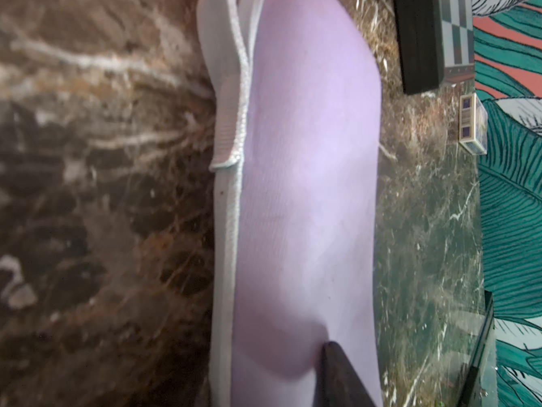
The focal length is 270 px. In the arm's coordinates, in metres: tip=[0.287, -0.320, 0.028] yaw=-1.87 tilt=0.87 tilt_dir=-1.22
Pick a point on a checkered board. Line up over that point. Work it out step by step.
Checkered board: pixel (451, 21)
Where the gripper would land: (265, 356)
Gap right in the picture ~ 0.219 m
Gap up in the picture ~ 0.202 m
Picture right, in the arm's axes = (cos(yaw), sin(yaw)) = (cos(-1.87), sin(-1.87)) = (-0.295, -0.956)
Picture up, in the arm's axes = (-sin(yaw), cos(yaw)) = (0.956, -0.295)
Move = gap right * picture right + gap up * picture up = 0.219 * (-0.295, -0.956) + 0.202 * (0.956, -0.295) = (0.129, -0.269) m
Target = tip + move = (0.287, -0.320) + (0.129, -0.269) = (0.416, -0.589) m
Length of the move = sqrt(0.129**2 + (-0.269)**2) = 0.298 m
Lined up already (within 0.02 m)? 0.298 >= 0.02, so no
